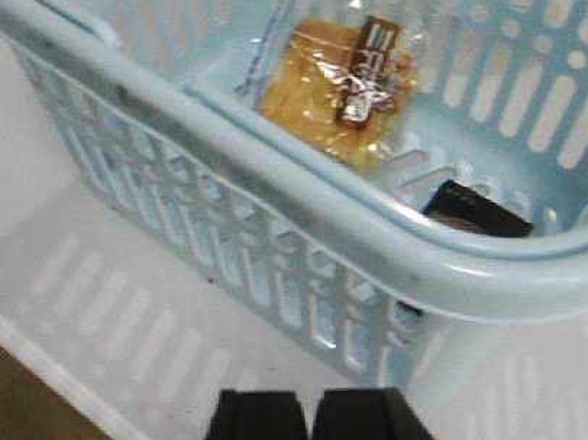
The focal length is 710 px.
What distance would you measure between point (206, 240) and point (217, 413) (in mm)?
254

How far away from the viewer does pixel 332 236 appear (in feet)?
0.656

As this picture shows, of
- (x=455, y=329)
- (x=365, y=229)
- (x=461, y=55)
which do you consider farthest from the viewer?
(x=461, y=55)

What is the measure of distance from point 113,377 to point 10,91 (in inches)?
8.71

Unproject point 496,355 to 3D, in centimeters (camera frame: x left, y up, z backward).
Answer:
(-10.5, -7.1, -36.9)

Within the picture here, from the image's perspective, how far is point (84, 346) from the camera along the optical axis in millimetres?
375

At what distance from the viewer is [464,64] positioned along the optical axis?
403 millimetres

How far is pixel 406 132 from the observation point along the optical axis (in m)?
0.441

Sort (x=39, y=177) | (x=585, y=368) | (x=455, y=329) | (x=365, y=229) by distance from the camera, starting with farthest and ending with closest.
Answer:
(x=39, y=177) → (x=585, y=368) → (x=455, y=329) → (x=365, y=229)

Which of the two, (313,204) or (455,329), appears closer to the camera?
(313,204)

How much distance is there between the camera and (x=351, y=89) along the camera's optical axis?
1.272ft

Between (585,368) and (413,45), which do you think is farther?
(413,45)

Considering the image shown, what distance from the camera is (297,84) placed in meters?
0.393

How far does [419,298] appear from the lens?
0.636 ft

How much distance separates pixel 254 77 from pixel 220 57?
2.9 centimetres

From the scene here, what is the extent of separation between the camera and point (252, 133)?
0.207 m

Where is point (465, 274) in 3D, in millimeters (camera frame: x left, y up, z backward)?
(-43, -14, -180)

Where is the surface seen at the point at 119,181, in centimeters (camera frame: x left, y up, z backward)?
(9.1, 2.0, -37.5)

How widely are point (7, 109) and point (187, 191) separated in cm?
21.5

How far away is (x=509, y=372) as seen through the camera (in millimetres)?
364

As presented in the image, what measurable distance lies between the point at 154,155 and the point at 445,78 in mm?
191

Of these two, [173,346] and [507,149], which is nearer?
[173,346]
